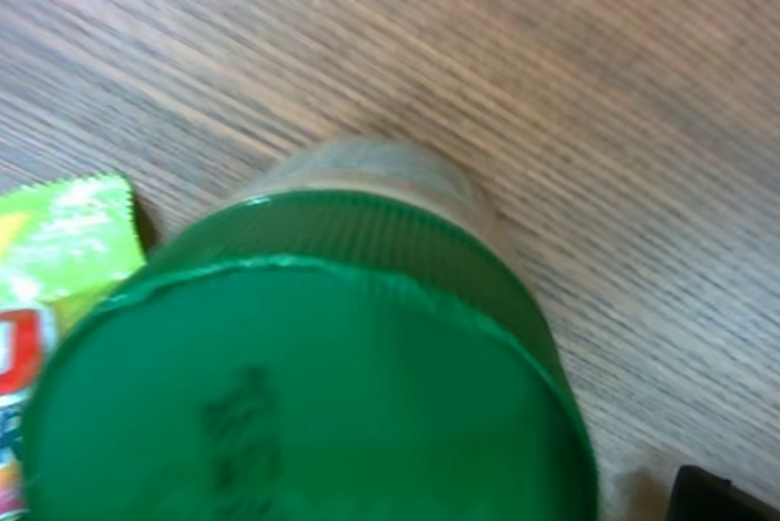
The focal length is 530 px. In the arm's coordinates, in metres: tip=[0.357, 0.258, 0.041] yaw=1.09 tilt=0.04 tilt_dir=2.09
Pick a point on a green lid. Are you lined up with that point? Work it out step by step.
Green lid: at (306, 429)
Going straight down, the gripper lands at: (408, 340)
Error right in the picture ≈ -0.011 m
Error up in the picture ≈ 0.034 m (measured parallel to the ground, though from here the point appears below the landing spot)
Picture right, in the arm's axes = (cos(yaw), sin(yaw)) = (cos(1.09), sin(1.09)) = (0.462, 0.887)
Picture up, in the arm's axes = (-sin(yaw), cos(yaw)) = (-0.887, 0.462)
Move = error right · picture right + error up · picture up = -0.011 · (0.462, 0.887) + 0.034 · (-0.887, 0.462) = (-0.035, 0.006) m
Target = tip + move = (0.357, 0.258) + (-0.035, 0.006) = (0.322, 0.264) m
Length of the move = √((-0.035)² + 0.006²) = 0.036 m
Lined up (within 0.02 m)? 0.036 ≥ 0.02, so no
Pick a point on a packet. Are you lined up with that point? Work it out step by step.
Packet: at (7, 265)
Going straight down, the gripper lands at: (408, 340)
Error right in the picture ≈ -0.096 m
Error up in the picture ≈ 0.026 m
Picture right, in the arm's axes = (cos(yaw), sin(yaw)) = (cos(1.09), sin(1.09)) = (0.462, 0.887)
Picture up, in the arm's axes = (-sin(yaw), cos(yaw)) = (-0.887, 0.462)
Move = error right · picture right + error up · picture up = -0.096 · (0.462, 0.887) + 0.026 · (-0.887, 0.462) = (-0.067, -0.073) m
Target = tip + move = (0.357, 0.258) + (-0.067, -0.073) = (0.290, 0.185) m
Length of the move = √((-0.067)² + (-0.073)²) = 0.099 m
Lined up (within 0.02 m)? 0.099 ≥ 0.02, so no
